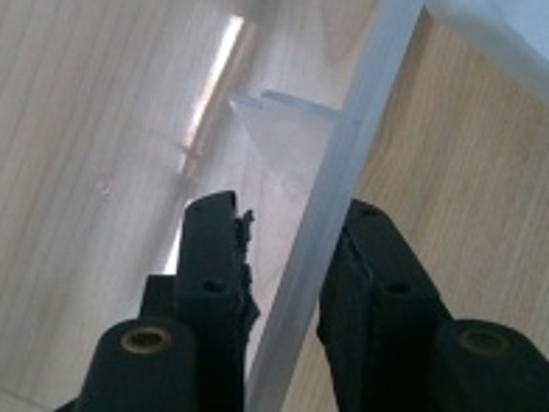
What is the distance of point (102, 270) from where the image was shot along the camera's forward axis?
0.627 feet

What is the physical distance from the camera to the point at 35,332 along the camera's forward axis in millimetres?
190

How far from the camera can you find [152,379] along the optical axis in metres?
0.066

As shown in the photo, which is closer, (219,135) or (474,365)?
(474,365)

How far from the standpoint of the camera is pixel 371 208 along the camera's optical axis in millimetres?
104

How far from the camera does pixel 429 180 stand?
186 mm

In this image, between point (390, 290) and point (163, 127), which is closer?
point (390, 290)

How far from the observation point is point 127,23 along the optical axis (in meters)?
0.198

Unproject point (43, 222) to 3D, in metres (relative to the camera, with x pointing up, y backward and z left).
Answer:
(-0.006, -0.194, 0.076)

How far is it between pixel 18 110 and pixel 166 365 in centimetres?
15.7

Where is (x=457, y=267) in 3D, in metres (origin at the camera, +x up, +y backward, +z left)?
(-0.018, -0.183, -0.053)

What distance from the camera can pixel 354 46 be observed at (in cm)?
19.4

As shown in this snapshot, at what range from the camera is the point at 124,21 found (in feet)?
0.652

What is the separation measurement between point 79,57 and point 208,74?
4.4 cm

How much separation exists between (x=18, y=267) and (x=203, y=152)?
0.072 metres

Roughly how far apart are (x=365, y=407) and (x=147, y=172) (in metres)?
0.129

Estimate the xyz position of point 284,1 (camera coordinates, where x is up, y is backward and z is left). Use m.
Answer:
(0.066, -0.196, -0.003)

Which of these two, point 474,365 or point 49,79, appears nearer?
point 474,365

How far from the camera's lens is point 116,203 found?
0.634ft

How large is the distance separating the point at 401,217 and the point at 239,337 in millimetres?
114

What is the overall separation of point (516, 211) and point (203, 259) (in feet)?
0.411
